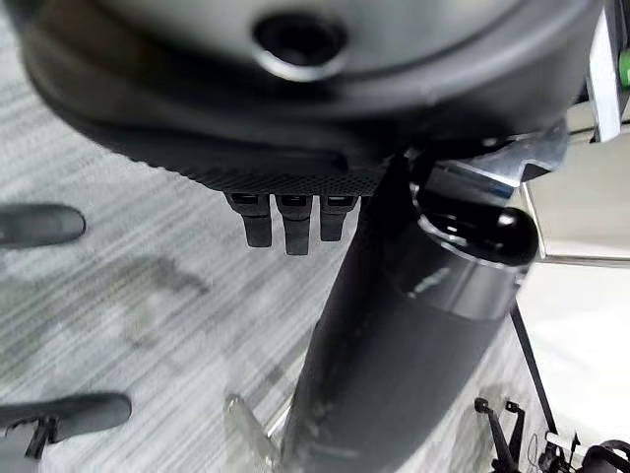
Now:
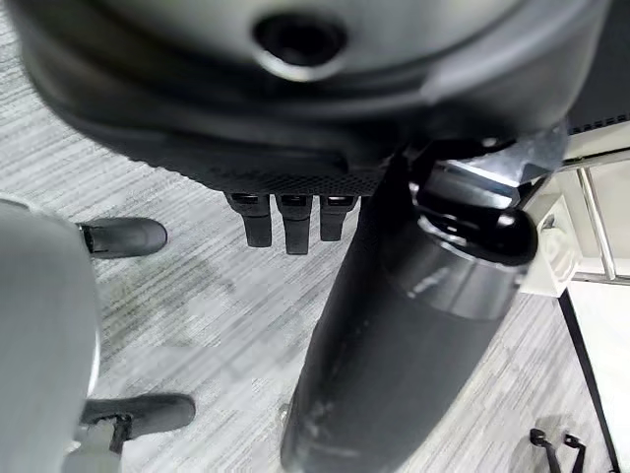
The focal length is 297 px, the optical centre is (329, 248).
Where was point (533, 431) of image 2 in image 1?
[477, 399]
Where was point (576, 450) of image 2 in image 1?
[516, 415]
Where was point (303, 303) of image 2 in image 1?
[248, 290]
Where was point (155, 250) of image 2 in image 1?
[70, 238]
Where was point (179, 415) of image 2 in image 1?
[112, 414]
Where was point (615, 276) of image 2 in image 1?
[546, 255]
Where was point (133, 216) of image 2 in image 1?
[43, 200]
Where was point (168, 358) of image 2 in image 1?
[96, 355]
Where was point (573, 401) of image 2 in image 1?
[513, 372]
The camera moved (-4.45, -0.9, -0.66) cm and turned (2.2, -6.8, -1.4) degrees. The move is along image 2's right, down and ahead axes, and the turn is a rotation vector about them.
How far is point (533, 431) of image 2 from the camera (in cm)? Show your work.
Same point in image 1: (477, 399)
Lens distortion: small
Without the rotation = (477, 399) rotated by (-2.2, 6.8, 1.4) degrees = (524, 429)
Shift in x = 524 - 533 = -9 px, too small to triangulate
Estimated depth ≈ 114.5 cm
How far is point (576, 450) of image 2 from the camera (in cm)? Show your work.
Same point in image 1: (516, 415)
Lens distortion: small
Without the rotation = (516, 415) rotated by (-2.2, 6.8, 1.4) degrees = (570, 452)
Shift in x = 570 - 576 = -6 px, too small to triangulate
Estimated depth ≈ 125.6 cm
